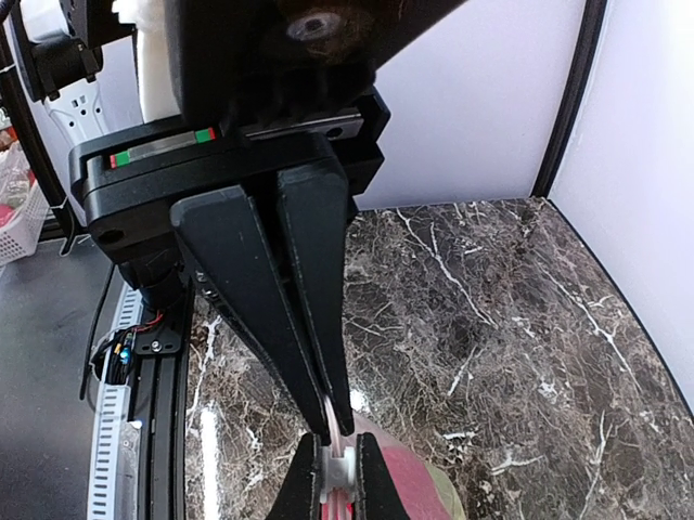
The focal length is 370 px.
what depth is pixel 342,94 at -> About 6.1 centimeters.
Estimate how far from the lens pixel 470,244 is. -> About 60.7 centimeters.
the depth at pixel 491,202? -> About 69.4 centimeters.
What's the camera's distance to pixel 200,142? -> About 9.3 centimeters.
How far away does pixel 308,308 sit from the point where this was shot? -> About 9.7 centimeters.
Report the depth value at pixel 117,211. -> About 8.1 centimeters.
